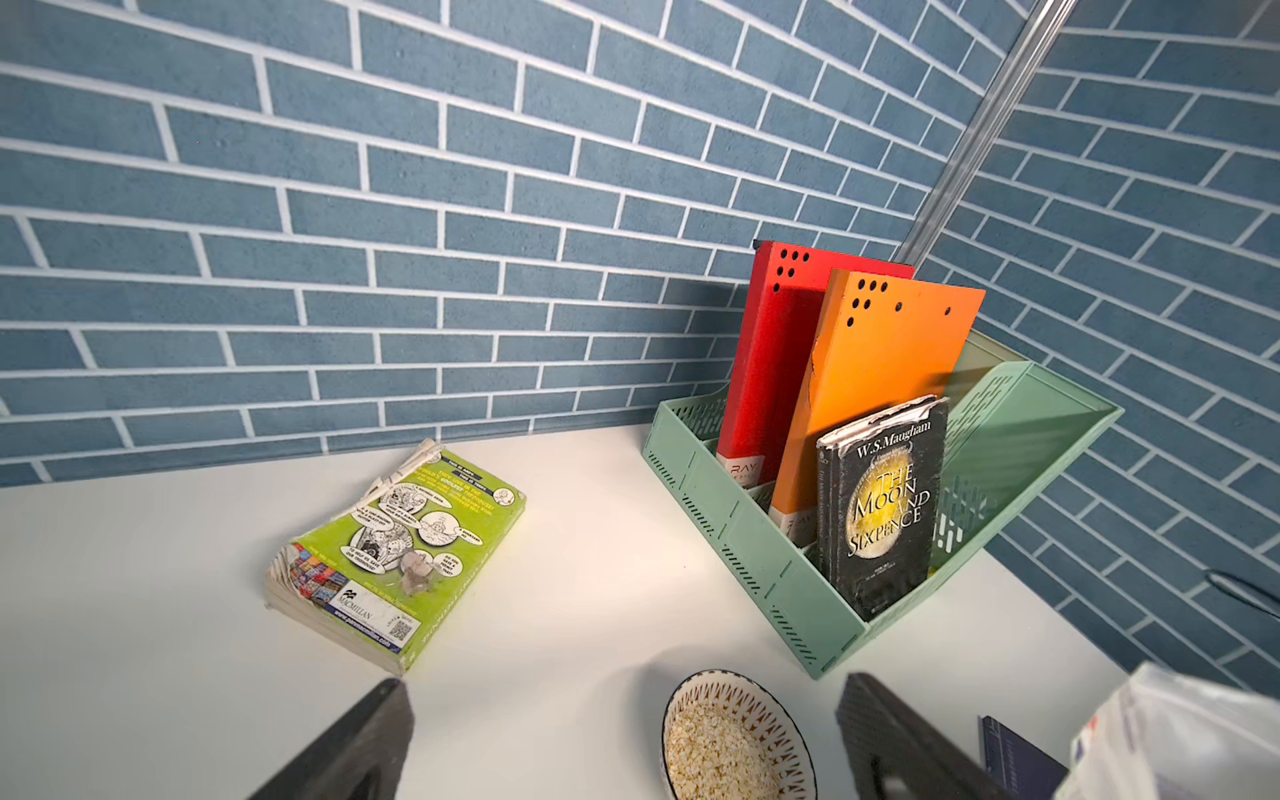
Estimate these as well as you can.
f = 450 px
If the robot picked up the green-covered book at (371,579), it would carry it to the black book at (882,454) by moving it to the right in the frame.
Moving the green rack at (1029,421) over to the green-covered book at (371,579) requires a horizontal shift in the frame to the left.
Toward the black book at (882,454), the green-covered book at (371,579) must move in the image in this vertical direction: up.
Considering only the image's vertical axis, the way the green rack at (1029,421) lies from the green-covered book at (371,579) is up.
